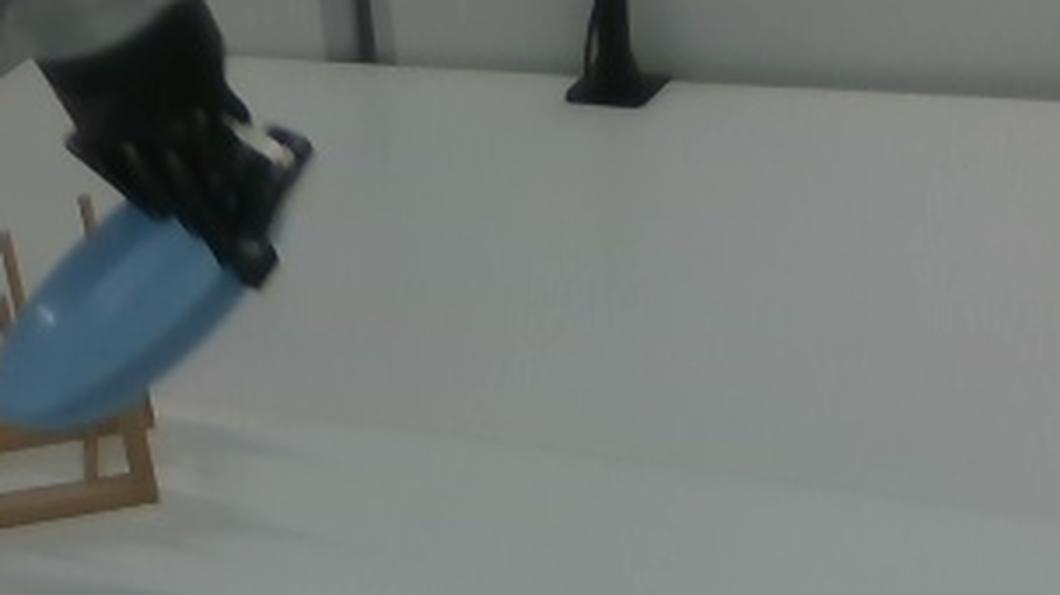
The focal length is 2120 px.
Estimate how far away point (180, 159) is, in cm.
91.4
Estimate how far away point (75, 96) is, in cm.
87.7
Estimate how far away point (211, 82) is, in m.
0.89
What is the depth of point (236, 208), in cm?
96.3
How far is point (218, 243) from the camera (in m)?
0.98
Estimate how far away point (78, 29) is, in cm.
83.5
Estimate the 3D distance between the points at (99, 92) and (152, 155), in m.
0.07
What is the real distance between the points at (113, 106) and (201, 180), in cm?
6.6
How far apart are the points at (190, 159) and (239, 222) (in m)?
0.05
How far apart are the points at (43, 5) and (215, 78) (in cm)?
9.2
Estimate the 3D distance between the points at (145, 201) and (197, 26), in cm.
12.1
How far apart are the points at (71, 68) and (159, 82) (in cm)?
3.6
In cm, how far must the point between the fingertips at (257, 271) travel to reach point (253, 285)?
1.5
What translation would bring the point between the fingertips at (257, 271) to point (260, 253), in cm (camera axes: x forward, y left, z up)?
-2.6, -0.2, 0.5
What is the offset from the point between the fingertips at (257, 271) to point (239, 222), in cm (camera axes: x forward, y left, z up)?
-4.8, 0.7, 1.6
